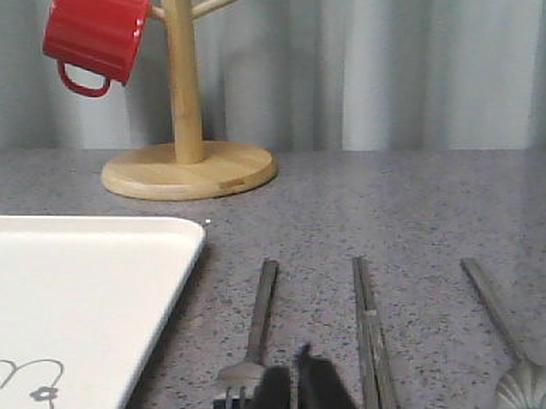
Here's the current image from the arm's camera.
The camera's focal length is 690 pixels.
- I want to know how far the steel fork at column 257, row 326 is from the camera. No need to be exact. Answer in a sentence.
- The steel fork at column 257, row 326 sits about 35 cm away.
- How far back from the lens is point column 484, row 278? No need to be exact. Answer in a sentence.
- I'd estimate 39 cm.
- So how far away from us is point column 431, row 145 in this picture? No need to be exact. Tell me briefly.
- Somewhere near 67 cm.
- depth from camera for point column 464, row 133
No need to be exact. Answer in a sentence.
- It's about 66 cm away.
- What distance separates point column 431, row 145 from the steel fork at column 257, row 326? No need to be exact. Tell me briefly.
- Roughly 39 cm in a straight line.
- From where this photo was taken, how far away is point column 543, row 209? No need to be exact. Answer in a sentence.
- The depth is 50 cm.
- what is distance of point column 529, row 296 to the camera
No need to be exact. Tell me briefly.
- Looks like 37 cm.
